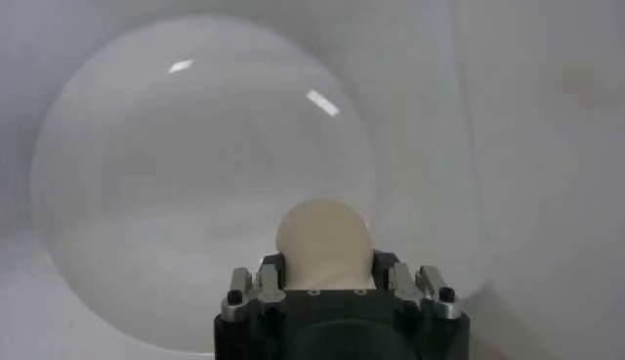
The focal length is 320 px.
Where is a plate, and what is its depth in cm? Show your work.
Location: (175, 175)
Endpoints: (63, 277), (321, 64)
Size in pixels = √((321 − 63)² + (277 − 64)²) = 335 px
Real size ≈ 30.6 cm
Depth = focal length × real size ÷ size in pixels = 320 × 30.6 ÷ 335 = 29.2 cm
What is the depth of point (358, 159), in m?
0.368
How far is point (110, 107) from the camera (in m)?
0.269
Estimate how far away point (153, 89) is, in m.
0.282
